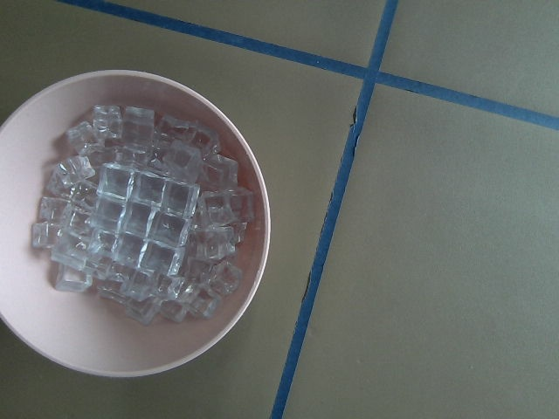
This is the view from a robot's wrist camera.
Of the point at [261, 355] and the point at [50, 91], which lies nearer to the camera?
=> point at [50, 91]
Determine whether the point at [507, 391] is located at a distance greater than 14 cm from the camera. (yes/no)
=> Yes.
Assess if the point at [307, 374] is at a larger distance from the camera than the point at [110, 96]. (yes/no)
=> Yes.
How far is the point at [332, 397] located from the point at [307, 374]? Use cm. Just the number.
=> 3.1
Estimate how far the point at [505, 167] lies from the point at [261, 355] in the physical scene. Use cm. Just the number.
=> 26.7
